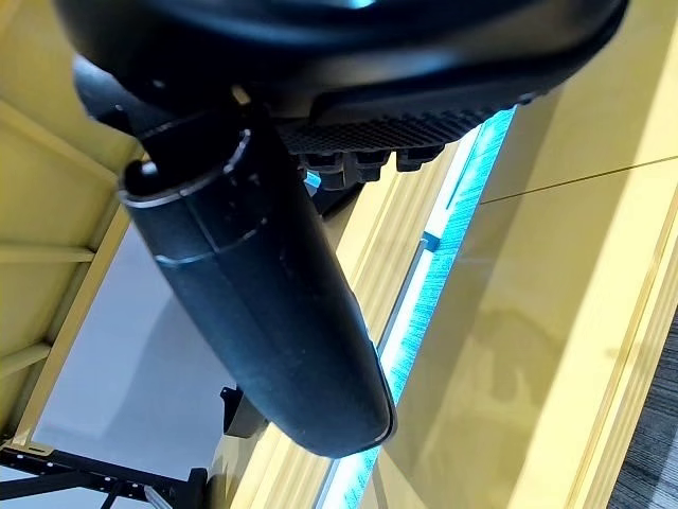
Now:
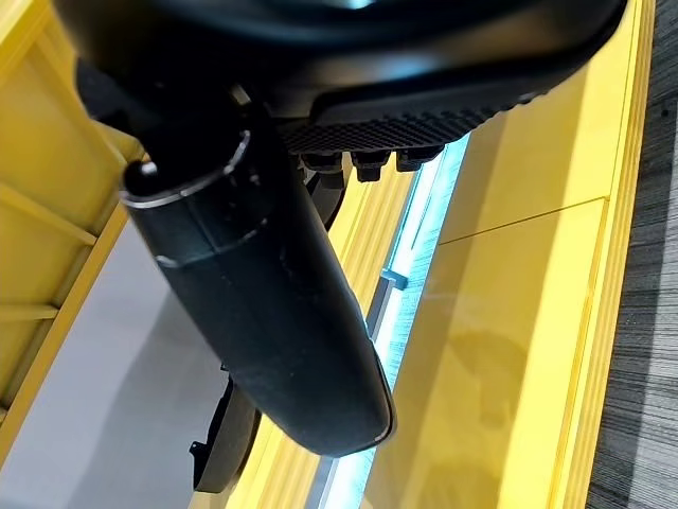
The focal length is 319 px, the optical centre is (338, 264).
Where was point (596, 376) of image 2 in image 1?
[647, 359]
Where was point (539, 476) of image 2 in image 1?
[568, 454]
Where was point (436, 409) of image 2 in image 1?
[462, 375]
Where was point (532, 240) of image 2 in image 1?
[591, 202]
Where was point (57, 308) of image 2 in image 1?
[94, 255]
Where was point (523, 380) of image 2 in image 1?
[562, 355]
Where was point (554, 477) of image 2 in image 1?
[584, 457]
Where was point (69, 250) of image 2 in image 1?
[100, 199]
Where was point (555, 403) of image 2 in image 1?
[596, 383]
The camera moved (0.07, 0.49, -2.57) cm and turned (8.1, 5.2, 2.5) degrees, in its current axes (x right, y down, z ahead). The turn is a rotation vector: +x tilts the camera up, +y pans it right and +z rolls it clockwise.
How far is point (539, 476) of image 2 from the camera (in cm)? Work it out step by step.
Same point in image 1: (568, 454)
Lens distortion: small
Without the rotation = (568, 454) rotated by (-8.1, -5.2, -2.5) degrees = (555, 496)
Parallax in y = 496 - 476 = 20 px
Pixels from centre = 496 - 264 = 232 px
Depth = (focal length · move down - pixels from centre · move ahead) / parallax = (319 · 0.49 - 232 · (-2.57)) / 20 = (156.31 - (-596.24)) / 20 = 752.55 / 20 = 37.6 cm
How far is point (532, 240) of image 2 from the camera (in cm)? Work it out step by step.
Same point in image 1: (591, 202)
Lens distortion: small
Without the rotation = (591, 202) rotated by (-8.1, -5.2, -2.5) degrees = (541, 241)
Parallax in x = 541 - 532 = 9 px, too small to triangulate
Depth ≈ 56.7 cm
